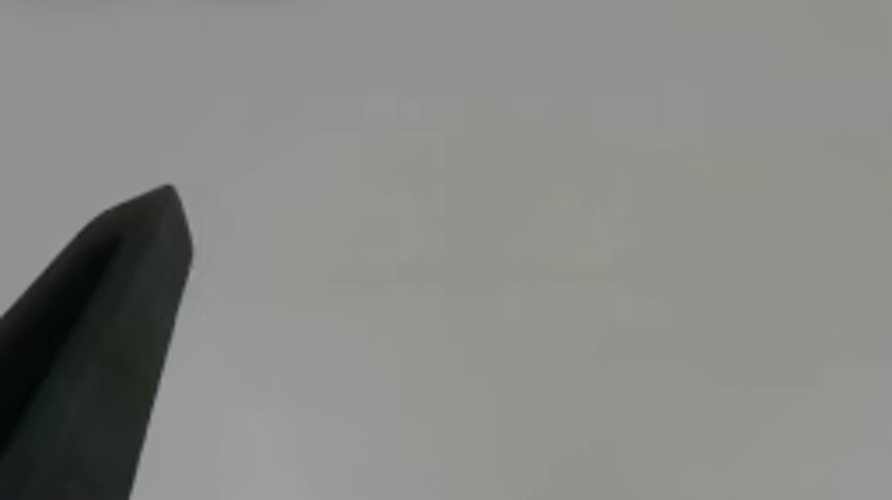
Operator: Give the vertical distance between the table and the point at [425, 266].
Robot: 0.0 centimetres
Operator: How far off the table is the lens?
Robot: 23.0 centimetres
